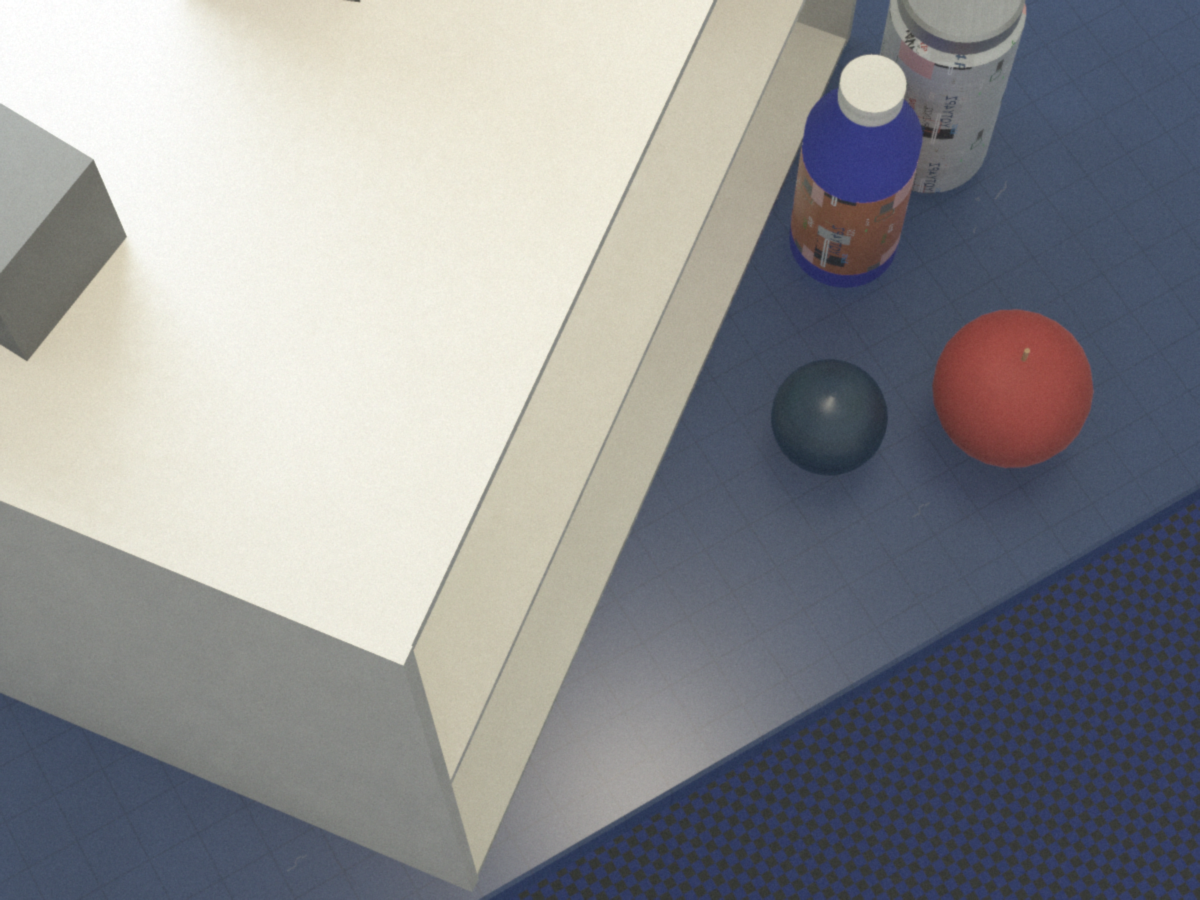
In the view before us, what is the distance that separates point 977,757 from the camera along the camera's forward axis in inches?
79.41

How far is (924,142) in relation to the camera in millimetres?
1181

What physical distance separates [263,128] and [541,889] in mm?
1247

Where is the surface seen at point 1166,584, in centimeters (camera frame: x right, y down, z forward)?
(49.3, 11.7, 207.2)

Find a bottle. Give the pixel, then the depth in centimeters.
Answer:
[855, 175], 111.0 centimeters

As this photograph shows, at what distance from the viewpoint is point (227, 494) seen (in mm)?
779

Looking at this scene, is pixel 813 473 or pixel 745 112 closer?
pixel 745 112

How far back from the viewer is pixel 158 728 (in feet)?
3.446

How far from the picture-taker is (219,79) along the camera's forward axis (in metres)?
0.836

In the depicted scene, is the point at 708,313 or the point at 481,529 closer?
the point at 481,529

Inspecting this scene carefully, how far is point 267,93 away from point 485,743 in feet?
1.299

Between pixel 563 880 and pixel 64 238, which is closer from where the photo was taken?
pixel 64 238

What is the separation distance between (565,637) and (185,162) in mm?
391

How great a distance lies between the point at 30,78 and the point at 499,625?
0.282 meters

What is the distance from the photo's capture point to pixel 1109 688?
2038mm

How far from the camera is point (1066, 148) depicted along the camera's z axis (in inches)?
48.97

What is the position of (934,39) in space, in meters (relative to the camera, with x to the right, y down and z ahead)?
(0.155, -0.190, 1.100)

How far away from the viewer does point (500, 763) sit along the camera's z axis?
1.119m
